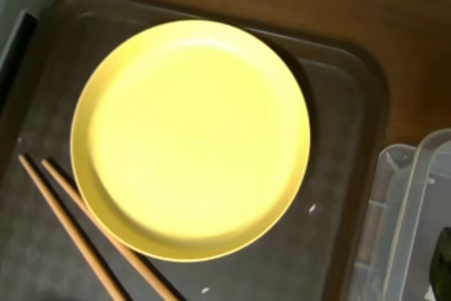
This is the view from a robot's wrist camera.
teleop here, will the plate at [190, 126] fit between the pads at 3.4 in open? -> No.
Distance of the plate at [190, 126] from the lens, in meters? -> 0.354
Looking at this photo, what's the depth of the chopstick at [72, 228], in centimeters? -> 34.7
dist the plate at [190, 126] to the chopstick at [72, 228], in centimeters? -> 12.3
